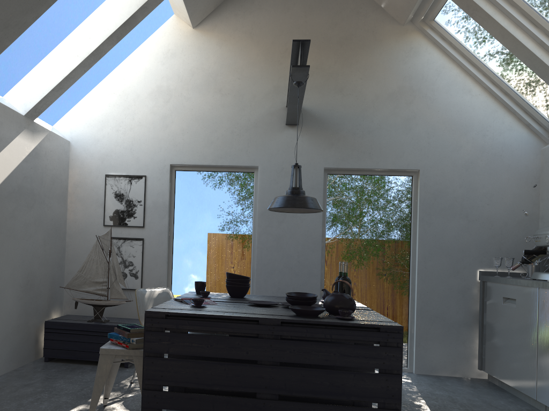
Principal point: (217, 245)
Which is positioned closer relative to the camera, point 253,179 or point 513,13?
point 513,13

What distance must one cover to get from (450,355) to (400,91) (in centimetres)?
279

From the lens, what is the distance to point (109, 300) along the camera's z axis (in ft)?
15.8

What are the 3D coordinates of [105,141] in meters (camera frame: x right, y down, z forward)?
(-1.24, -1.18, 5.30)

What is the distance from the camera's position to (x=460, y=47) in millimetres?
4757

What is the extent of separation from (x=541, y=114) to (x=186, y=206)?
3710 mm

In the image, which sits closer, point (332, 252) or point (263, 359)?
point (263, 359)

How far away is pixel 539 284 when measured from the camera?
12.2 feet

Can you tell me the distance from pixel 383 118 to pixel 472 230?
147 centimetres

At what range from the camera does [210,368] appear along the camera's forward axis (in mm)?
2765

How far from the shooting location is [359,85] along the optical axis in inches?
196

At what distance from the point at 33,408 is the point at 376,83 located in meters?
4.48

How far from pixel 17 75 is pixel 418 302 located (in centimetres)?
1170

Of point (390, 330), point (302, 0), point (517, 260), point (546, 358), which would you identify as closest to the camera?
point (390, 330)

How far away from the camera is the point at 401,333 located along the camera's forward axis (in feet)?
8.69

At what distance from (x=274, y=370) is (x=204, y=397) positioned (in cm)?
45

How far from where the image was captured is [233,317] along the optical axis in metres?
2.77

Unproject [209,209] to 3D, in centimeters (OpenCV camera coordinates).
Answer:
(-7, -40, 523)

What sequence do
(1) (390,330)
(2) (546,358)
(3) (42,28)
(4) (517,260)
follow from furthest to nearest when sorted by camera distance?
(3) (42,28), (4) (517,260), (2) (546,358), (1) (390,330)

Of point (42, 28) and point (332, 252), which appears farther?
point (42, 28)

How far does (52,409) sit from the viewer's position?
3330mm

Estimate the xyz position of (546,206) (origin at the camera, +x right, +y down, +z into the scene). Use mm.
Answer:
(3263, -388, 4638)

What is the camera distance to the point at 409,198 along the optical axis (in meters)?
4.97
